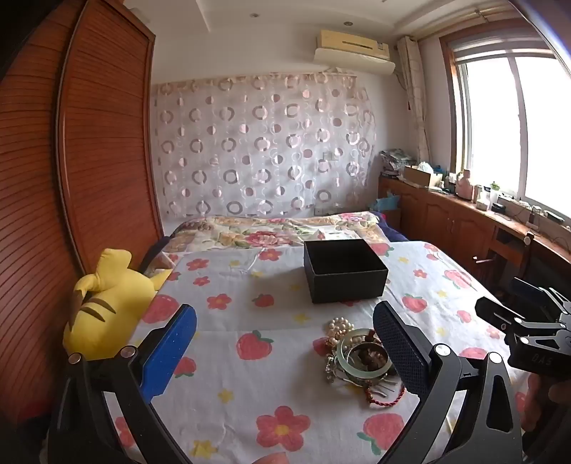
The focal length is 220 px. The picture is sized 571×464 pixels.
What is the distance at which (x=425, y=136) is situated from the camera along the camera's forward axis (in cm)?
170.1

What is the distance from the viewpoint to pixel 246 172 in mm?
2038

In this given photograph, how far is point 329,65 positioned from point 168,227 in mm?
2404

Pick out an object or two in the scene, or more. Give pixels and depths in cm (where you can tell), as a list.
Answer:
- wooden wardrobe (100, 143)
- strawberry-print bedsheet (257, 314): 32.7 cm
- pale green bangle (360, 368)
- yellow plush toy (104, 303): 43.5 cm
- floral quilt (271, 232): 134.9 cm

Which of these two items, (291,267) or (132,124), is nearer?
(291,267)

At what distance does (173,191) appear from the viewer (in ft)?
6.57

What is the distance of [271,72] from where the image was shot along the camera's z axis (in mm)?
1655

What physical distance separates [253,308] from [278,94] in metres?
2.09

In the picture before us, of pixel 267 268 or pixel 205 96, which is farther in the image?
pixel 205 96

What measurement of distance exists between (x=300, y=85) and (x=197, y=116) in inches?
41.01

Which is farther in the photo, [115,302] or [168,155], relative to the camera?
[168,155]

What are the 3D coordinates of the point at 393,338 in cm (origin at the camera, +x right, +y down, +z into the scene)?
(4.8, 4.2, 8.2)

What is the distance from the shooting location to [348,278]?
1.064 feet

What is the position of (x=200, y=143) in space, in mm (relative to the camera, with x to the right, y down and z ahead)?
(-818, -959, 1856)

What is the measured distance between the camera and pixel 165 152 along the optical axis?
5.986 feet

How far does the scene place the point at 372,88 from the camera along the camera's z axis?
178.8cm

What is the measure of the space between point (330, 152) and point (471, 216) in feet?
4.78

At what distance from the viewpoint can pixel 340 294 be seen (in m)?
0.34
